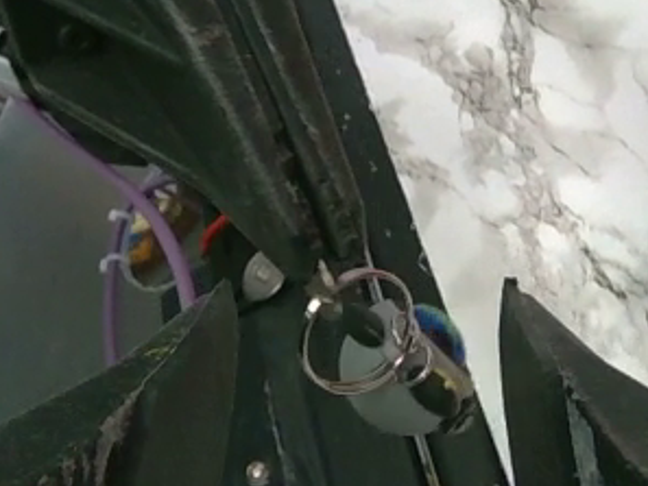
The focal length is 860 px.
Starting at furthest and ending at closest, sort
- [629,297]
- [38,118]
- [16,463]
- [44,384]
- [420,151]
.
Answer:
1. [38,118]
2. [44,384]
3. [420,151]
4. [629,297]
5. [16,463]

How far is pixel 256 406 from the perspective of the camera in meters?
0.417

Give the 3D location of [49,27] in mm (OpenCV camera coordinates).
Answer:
(-51, -41, 163)

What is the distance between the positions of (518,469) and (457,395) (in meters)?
0.032

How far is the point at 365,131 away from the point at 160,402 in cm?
36.2

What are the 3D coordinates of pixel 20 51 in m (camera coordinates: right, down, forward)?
(-0.057, -0.036, 0.165)

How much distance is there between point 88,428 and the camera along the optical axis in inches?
3.60

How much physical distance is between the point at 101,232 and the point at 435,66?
255 mm

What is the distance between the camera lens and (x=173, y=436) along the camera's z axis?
0.359ft

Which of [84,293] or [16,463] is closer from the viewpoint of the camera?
[16,463]

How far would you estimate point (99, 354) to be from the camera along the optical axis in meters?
0.517

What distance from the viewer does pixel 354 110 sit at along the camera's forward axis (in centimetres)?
46.9

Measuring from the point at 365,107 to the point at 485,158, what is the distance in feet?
0.305

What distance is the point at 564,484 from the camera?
0.089 meters

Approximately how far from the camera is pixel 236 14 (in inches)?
4.98

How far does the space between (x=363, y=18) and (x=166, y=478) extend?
0.425 m

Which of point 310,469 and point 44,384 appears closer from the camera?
point 310,469

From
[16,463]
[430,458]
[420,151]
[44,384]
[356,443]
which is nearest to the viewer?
[16,463]

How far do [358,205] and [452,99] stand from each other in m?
0.308

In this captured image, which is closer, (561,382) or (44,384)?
(561,382)

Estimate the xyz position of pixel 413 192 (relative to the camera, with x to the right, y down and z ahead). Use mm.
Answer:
(44, -25, 416)

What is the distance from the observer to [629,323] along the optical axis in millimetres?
317

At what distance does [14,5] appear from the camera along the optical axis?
159mm
